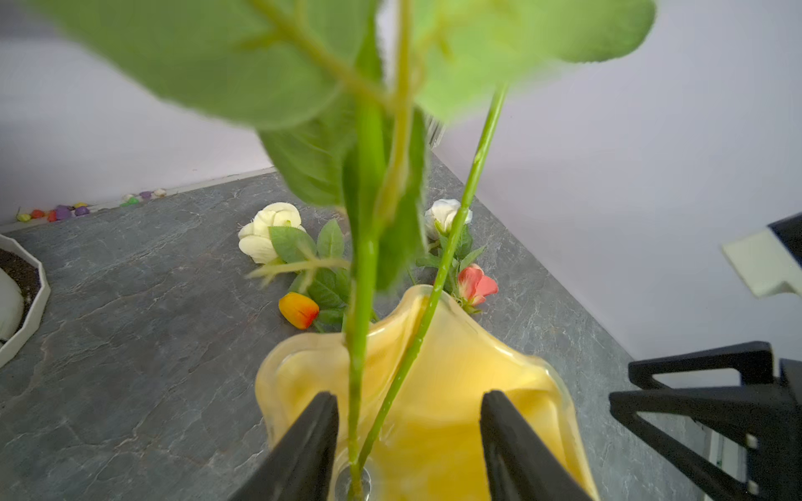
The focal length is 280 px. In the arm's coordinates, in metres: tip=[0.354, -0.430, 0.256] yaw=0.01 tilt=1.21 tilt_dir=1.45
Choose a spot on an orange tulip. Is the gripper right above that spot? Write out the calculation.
Orange tulip: at (299, 308)
Going straight down, the gripper lands at: (328, 472)
Gap right in the picture ≈ -0.059 m
Gap up in the picture ≈ 0.136 m
Picture right, in the arm's axes = (cos(yaw), sin(yaw)) = (cos(0.01), sin(0.01)) = (1.000, 0.010)
Picture up, in the arm's axes = (-sin(yaw), cos(yaw)) = (-0.010, 1.000)
Move = gap right * picture right + gap up * picture up = -0.059 * (1.000, 0.010) + 0.136 * (-0.010, 1.000) = (-0.060, 0.135) m
New position = tip + move = (0.354, -0.430) + (-0.060, 0.135) = (0.294, -0.295) m
Distance to move = sqrt((-0.060)^2 + 0.135^2) = 0.148 m
Lined up (within 0.02 m)? 0.148 >= 0.02, so no
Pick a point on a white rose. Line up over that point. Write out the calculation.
White rose: at (280, 214)
Going straight down, the gripper lands at: (328, 472)
Gap right in the picture ≈ -0.107 m
Gap up in the picture ≈ 0.241 m
Picture right, in the arm's axes = (cos(yaw), sin(yaw)) = (cos(0.01), sin(0.01)) = (1.000, 0.010)
Picture up, in the arm's axes = (-sin(yaw), cos(yaw)) = (-0.010, 1.000)
Move = gap right * picture right + gap up * picture up = -0.107 * (1.000, 0.010) + 0.241 * (-0.010, 1.000) = (-0.109, 0.240) m
New position = tip + move = (0.354, -0.430) + (-0.109, 0.240) = (0.245, -0.190) m
Distance to move = sqrt((-0.109)^2 + 0.240^2) = 0.264 m
Lined up to begin with (within 0.02 m)? 0.264 >= 0.02, so no
